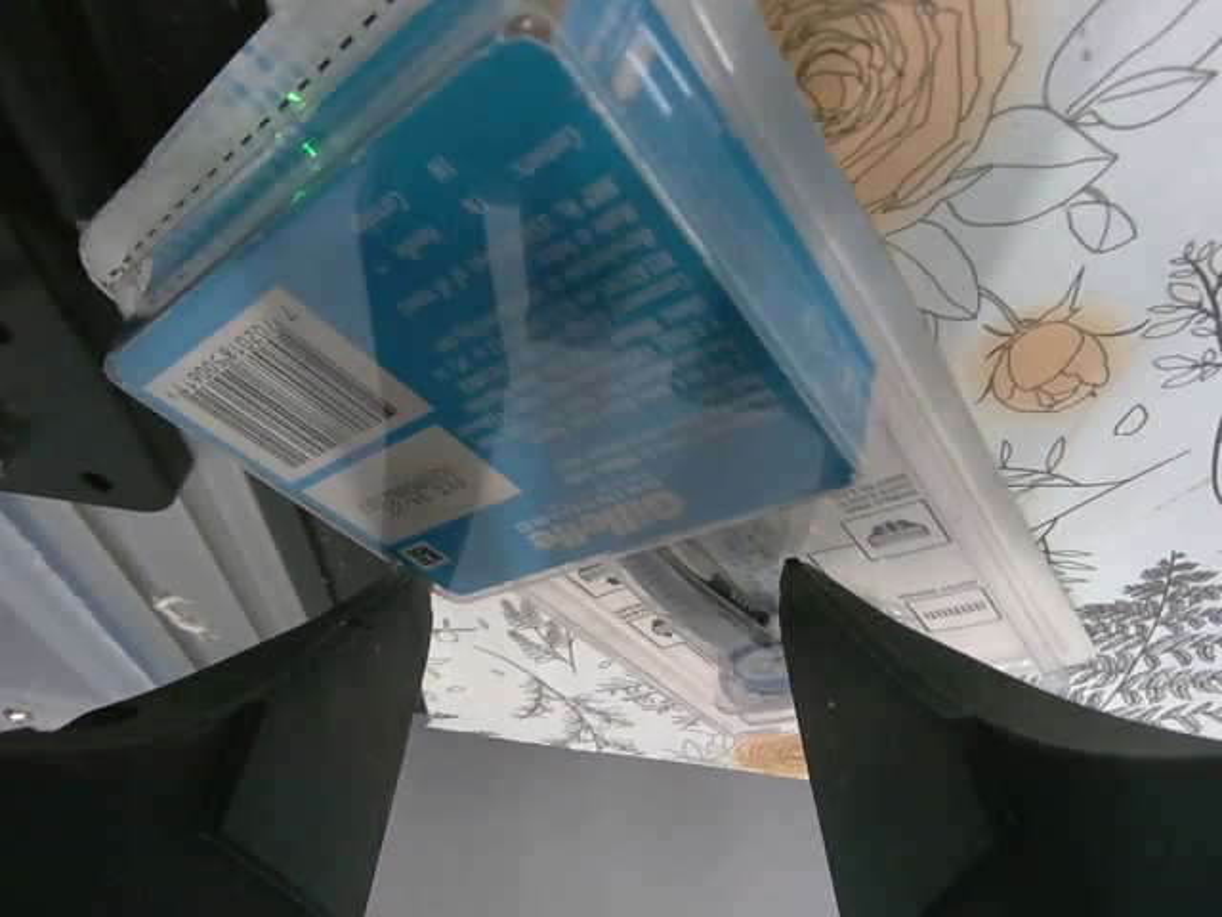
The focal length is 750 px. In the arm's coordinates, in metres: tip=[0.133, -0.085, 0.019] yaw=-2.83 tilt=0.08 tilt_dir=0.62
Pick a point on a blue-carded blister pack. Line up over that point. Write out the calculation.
Blue-carded blister pack: pixel (506, 314)
Going straight down, the gripper lands at: (608, 522)
Gap right in the image ≈ -0.009 m
Gap up in the image ≈ 0.074 m
Image right, in the arm's axes = (cos(yaw), sin(yaw)) = (cos(-2.83), sin(-2.83)) = (-0.952, -0.307)
Image up, in the arm's axes = (-sin(yaw), cos(yaw)) = (0.307, -0.952)
Move = gap right × image right + gap up × image up = -0.009 × (-0.952, -0.307) + 0.074 × (0.307, -0.952) = (0.031, -0.068) m
Target = tip + move = (0.133, -0.085) + (0.031, -0.068) = (0.164, -0.153) m
Length of the move = √(0.031² + (-0.068)²) = 0.075 m
Lined up to begin with (within 0.02 m)? 0.075 ≥ 0.02, so no
